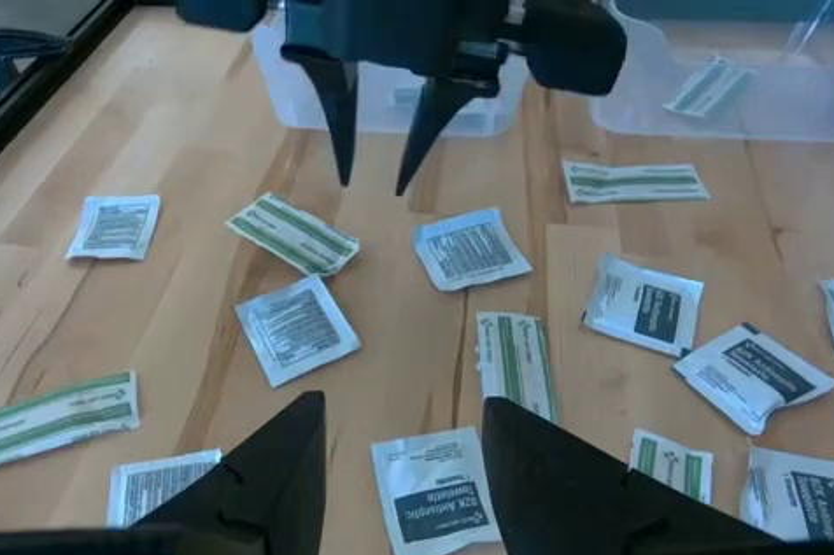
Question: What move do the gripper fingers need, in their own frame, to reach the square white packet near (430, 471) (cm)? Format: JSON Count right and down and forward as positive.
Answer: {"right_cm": 2.2, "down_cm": 9.7, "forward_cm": 12.1}

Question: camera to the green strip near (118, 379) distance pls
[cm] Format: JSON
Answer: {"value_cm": 29.6}

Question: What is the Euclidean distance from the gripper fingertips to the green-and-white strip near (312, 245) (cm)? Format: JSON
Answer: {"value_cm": 25.1}

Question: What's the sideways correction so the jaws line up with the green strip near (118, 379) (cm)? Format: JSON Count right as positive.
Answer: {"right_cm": -13.7}

